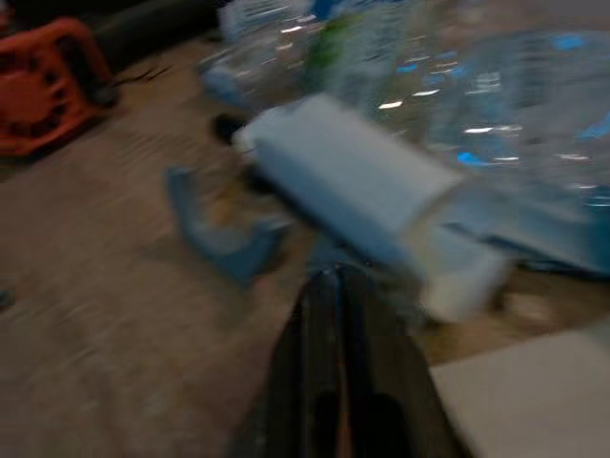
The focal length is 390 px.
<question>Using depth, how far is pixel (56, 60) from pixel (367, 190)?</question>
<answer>0.231 m</answer>
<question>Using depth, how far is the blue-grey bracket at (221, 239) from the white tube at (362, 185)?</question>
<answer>0.065 m</answer>
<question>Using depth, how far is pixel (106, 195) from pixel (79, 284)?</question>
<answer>0.061 m</answer>
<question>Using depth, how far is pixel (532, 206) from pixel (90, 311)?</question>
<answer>0.180 m</answer>
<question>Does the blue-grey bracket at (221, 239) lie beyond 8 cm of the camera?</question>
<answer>Yes</answer>
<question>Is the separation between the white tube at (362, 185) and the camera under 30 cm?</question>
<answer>Yes</answer>
